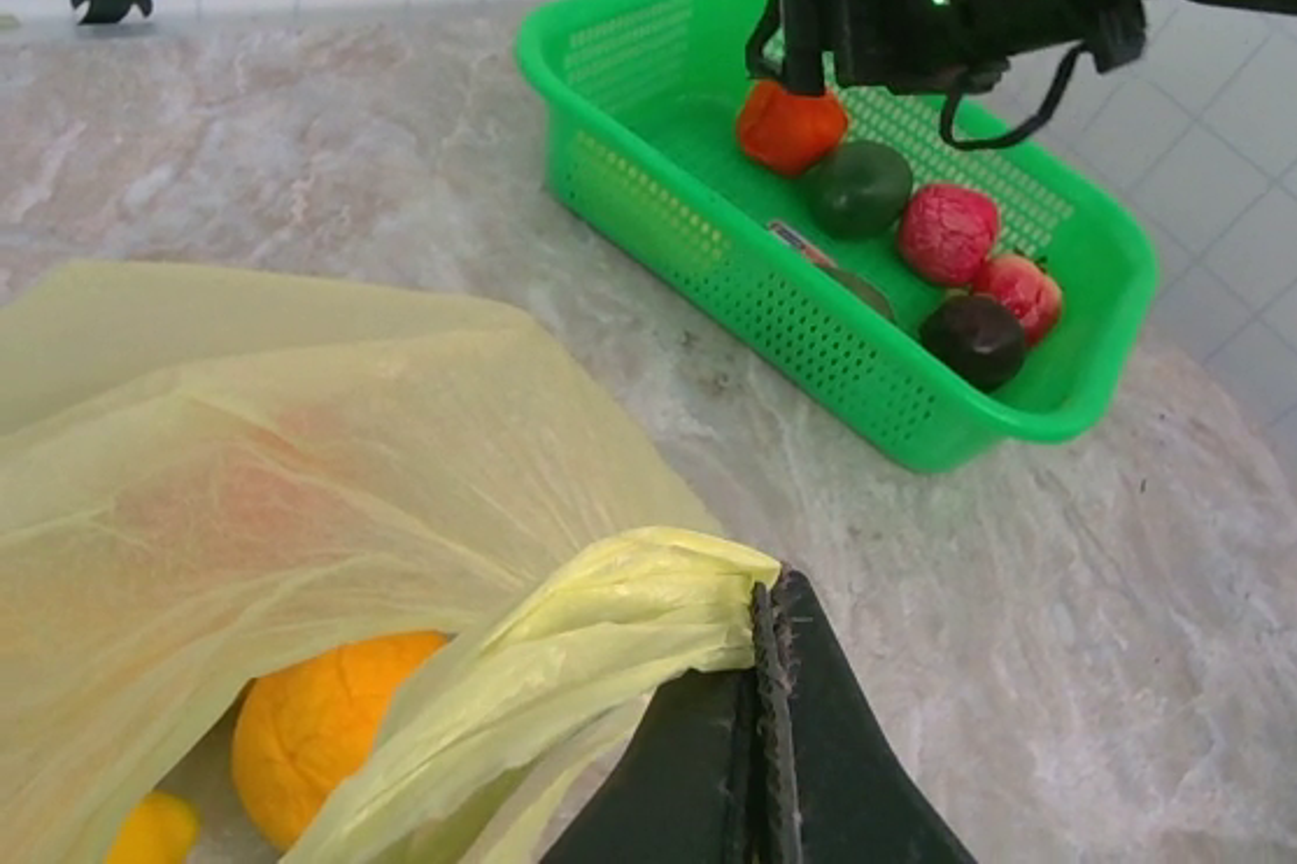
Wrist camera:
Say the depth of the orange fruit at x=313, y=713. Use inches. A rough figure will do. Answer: ~10 inches
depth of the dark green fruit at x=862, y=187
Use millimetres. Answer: ~590 millimetres
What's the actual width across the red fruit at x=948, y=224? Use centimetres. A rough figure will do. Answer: ~6 centimetres
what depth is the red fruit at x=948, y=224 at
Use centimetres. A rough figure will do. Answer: ~59 centimetres
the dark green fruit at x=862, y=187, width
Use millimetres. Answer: ~72 millimetres
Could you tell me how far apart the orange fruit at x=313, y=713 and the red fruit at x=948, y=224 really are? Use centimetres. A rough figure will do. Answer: ~45 centimetres
